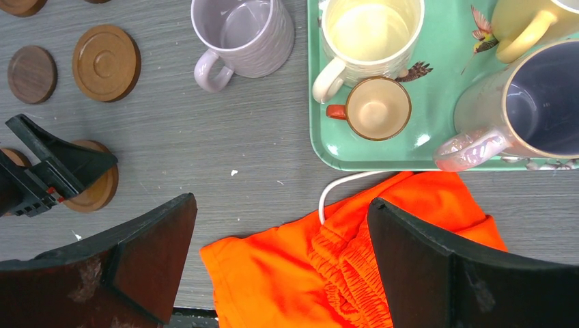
Should the end effector go left or right so it's aligned with the pale yellow cup @ x=531, y=23?
A: right
B: left
Answer: A: right
left or right of the jaws: the green tray @ x=346, y=152
A: left
B: right
Answer: B: right
State the distance between the gripper fingertips and the cream mug @ x=371, y=27.
A: 286 mm
B: 1722 mm
C: 947 mm
D: 521 mm
Answer: A: 286 mm
Ignoring left-right and up-down, how far ahead of the fingers along the tool axis is the green tray @ x=346, y=152?
A: 164 mm
B: 93 mm
Answer: A: 164 mm
Robot, how far forward along the approach axis is the pale yellow cup @ x=531, y=23 from your fingertips?
A: 74 mm
B: 156 mm
Answer: B: 156 mm
